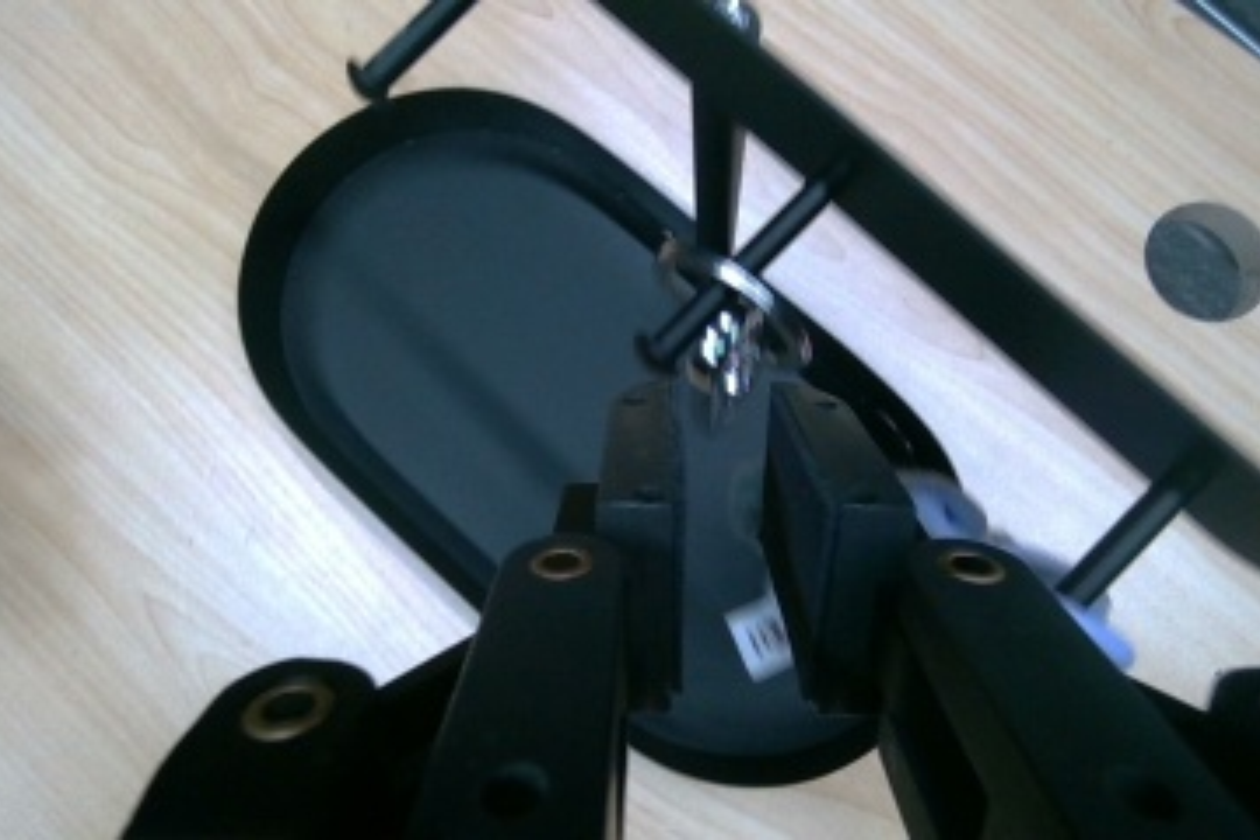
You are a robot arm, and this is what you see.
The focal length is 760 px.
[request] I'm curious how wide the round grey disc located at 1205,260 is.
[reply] 5.0 cm.
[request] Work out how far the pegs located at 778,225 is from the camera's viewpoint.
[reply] 11.6 cm.
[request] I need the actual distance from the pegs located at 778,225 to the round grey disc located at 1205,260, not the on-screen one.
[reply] 27.5 cm.
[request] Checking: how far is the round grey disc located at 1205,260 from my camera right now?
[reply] 30.2 cm.
